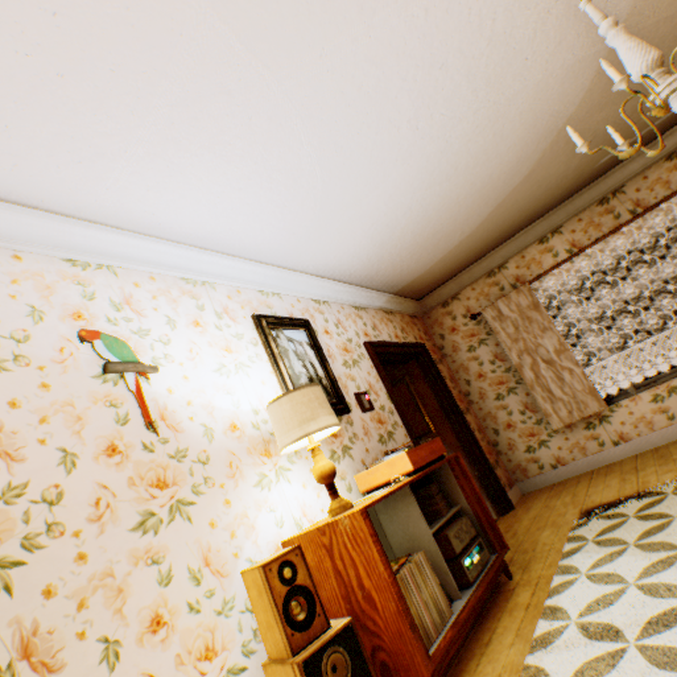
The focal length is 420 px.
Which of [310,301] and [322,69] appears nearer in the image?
[322,69]

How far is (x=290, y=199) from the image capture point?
3290 mm

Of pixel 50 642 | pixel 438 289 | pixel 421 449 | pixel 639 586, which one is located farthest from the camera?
pixel 438 289

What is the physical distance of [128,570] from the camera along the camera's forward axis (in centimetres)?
190

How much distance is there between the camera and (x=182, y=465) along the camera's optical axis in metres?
2.37

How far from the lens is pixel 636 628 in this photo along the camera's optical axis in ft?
6.34

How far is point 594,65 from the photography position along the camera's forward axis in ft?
11.2

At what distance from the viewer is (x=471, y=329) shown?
6.45 meters

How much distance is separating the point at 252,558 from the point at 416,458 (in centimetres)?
133

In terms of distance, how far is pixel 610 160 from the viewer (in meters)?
5.18

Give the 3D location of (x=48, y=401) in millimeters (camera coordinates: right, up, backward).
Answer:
(-1404, -306, -2013)

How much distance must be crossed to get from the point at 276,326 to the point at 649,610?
9.69ft

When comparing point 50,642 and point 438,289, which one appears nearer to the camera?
point 50,642

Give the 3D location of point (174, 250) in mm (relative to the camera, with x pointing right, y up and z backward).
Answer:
(-1218, 658, -3115)

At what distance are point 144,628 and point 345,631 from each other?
893mm

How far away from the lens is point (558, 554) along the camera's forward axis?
327 centimetres

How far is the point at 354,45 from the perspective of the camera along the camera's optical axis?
92.6 inches

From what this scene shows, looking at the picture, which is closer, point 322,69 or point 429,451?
point 322,69

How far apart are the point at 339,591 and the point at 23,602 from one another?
144cm

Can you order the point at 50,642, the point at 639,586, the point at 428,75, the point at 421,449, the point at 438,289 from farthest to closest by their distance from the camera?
the point at 438,289 → the point at 421,449 → the point at 428,75 → the point at 639,586 → the point at 50,642

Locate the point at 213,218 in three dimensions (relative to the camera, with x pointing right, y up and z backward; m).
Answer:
(-0.93, 0.89, -3.10)

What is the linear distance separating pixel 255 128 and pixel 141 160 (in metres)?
0.69

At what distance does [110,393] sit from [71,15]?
1721mm
